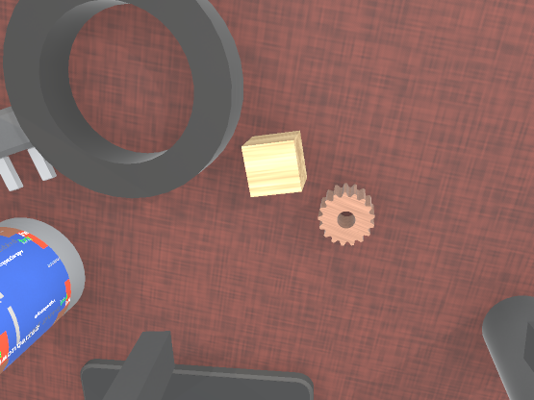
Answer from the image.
how far to the charger from the fingertips
(A) 21cm (B) 32cm
A

How much does the wrist need to advance for the fingertips to be even with the cylinder?
(A) 34cm (B) 16cm (C) 8cm
C

lateral offset of the cylinder from the gripper fingers?
(A) 9cm to the right (B) 9cm to the left
A

What advance is still needed to bring the fingertips level with the cube?
(A) 20cm (B) 6cm (C) 36cm (D) 11cm
D

